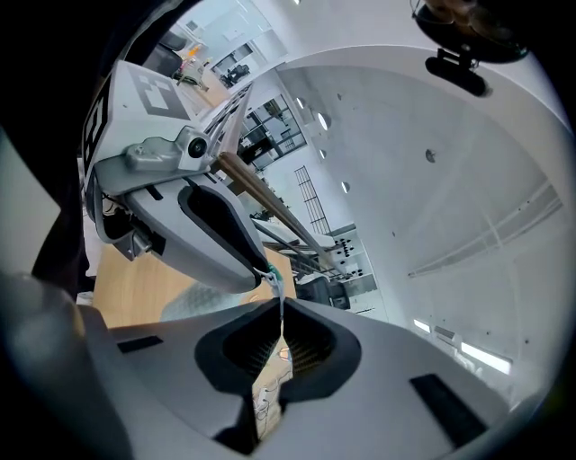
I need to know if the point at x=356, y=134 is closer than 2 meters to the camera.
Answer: Nope
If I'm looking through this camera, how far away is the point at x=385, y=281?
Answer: 4.12 meters
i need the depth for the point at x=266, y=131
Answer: 5.96 meters
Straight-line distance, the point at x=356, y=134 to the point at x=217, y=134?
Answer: 4.51 meters
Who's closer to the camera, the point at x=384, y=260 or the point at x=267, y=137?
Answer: The point at x=384, y=260
